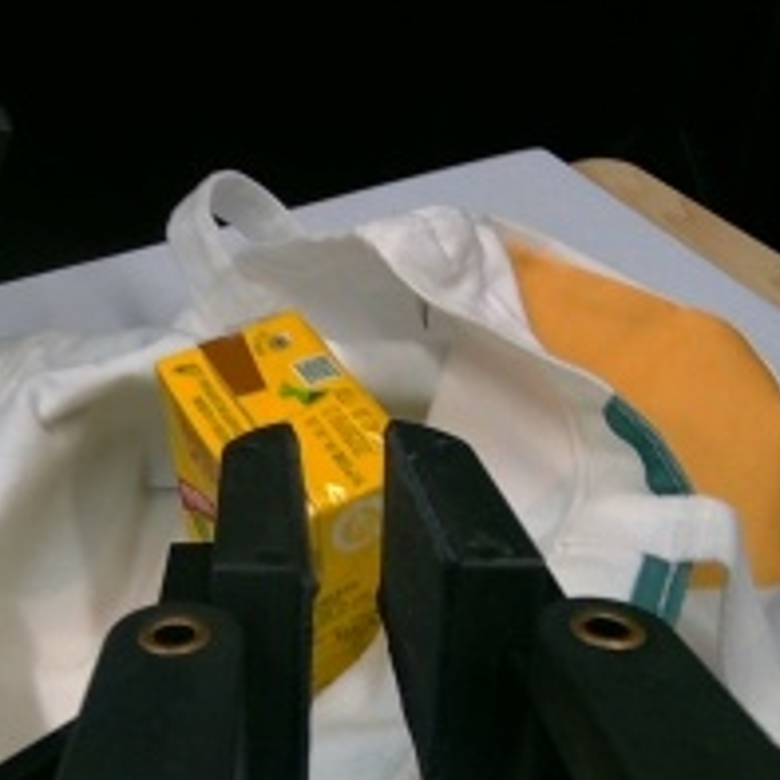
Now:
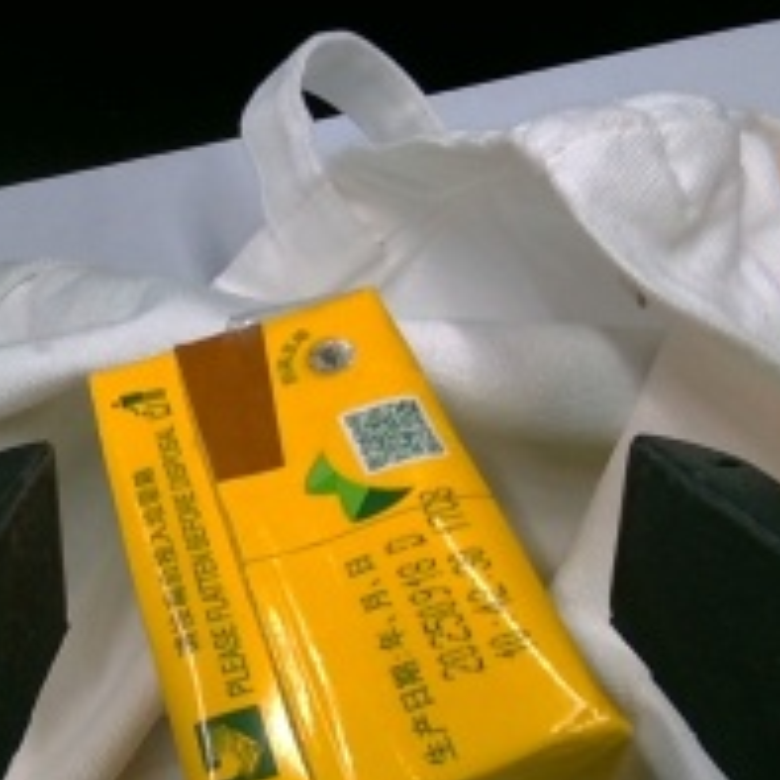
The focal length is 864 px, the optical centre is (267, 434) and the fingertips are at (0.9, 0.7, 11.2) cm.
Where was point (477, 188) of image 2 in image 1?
[335, 266]
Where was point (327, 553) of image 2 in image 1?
[294, 418]
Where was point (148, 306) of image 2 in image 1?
[151, 341]
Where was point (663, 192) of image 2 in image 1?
[437, 257]
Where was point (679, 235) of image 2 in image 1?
[449, 279]
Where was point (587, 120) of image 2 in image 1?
[393, 222]
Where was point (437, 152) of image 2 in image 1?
[310, 245]
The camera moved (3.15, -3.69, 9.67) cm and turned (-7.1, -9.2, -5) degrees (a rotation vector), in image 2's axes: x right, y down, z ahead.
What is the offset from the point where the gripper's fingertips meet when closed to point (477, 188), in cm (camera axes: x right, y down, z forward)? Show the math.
In image 1: (335, 266)
Lens distortion: small
With the camera's turn undone = (335, 266) rotated by (7.1, 9.2, 5) degrees = (503, 158)
Parallax in y = 158 - 188 = -30 px
Pixels from centre = 158 - 434 = -276 px
Depth = (focal length * move down - pixels from centre * move ahead) / parallax = (864 * (-3.69) - (-276) * 9.67) / (-30) = (-3188.16 - (-2668.92)) / (-30) = -519.24 / (-30) = 17.3 cm
Right of the camera = (x - centre x) * depth / focal length = (477 - 267) * 17.3 / 864 = 4.2 cm
Down from the camera = (y - centre y) * depth / focal length = (188 - 434) * 17.3 / 864 = -4.9 cm
Offset = (right, down, depth) - fingertips = (4.2, -4.9, 17.3) - (0.9, 0.7, 11.2) = (3.3, -5.6, 6.1) cm
Between the fingers? no
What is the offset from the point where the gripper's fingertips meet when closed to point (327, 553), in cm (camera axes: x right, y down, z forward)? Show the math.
In image 1: (294, 418)
Lens distortion: small
With the camera's turn undone = (294, 418) rotated by (7.1, 9.2, 5) degrees = (442, 317)
Parallax in y = 317 - 553 = -236 px
Pixels from centre = 317 - 434 = -117 px
Depth = (focal length * move down - pixels from centre * move ahead) / parallax = (864 * (-3.69) - (-117) * 9.67) / (-236) = (-3188.16 - (-1131.39)) / (-236) = -2056.77 / (-236) = 8.7 cm
Right of the camera = (x - centre x) * depth / focal length = (327 - 267) * 8.7 / 864 = 0.6 cm
Down from the camera = (y - centre y) * depth / focal length = (553 - 434) * 8.7 / 864 = 1.2 cm
Offset = (right, down, depth) - fingertips = (0.6, 1.2, 8.7) - (0.9, 0.7, 11.2) = (-0.3, 0.5, -2.5) cm
Between the fingers? maybe
